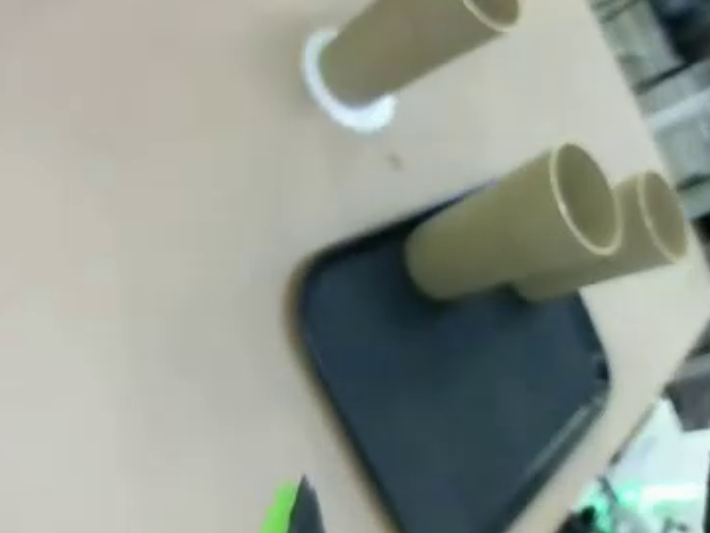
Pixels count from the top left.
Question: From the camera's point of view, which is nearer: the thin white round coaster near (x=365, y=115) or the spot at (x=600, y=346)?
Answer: the thin white round coaster near (x=365, y=115)

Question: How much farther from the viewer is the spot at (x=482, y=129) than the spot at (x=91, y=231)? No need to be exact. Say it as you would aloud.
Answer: twenty-nine centimetres

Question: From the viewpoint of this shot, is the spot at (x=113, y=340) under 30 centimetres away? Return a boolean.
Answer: false

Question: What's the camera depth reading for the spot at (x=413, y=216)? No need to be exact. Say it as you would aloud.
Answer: fifty-nine centimetres

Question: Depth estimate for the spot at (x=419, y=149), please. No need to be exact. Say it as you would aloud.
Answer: sixty-four centimetres

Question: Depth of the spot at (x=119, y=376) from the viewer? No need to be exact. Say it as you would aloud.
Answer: forty centimetres

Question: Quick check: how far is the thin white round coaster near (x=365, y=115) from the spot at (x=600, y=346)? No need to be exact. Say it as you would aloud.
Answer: thirty-four centimetres

